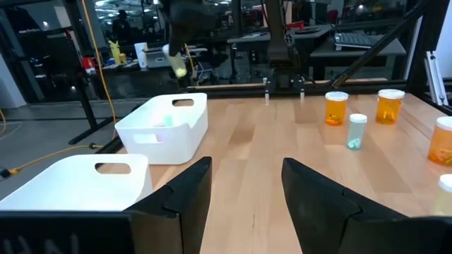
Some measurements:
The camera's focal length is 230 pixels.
**If the robot's other arm moved the orange bottle @ (x=440, y=151) into line with this gripper, toward which side of the image would it move it?**
left

**For avoiding the pale yellow bottle @ (x=440, y=200), which lateral direction is correct for the gripper?**
left

**Which way does the pale yellow bottle @ (x=440, y=200) have to go in the picture to reach the orange bottle @ (x=440, y=151)? Up or down?**
up

